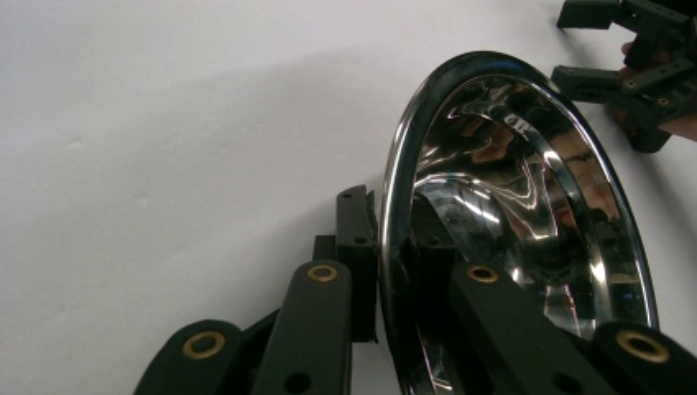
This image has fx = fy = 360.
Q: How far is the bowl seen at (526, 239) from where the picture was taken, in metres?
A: 0.171 m
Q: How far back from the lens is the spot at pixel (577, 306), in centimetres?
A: 15.9 cm
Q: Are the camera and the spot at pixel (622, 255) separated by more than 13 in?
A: no
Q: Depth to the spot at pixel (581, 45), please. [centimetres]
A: 32.4 cm
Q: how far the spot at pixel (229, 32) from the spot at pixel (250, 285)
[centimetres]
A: 10.0 cm
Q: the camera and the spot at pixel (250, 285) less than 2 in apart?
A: no
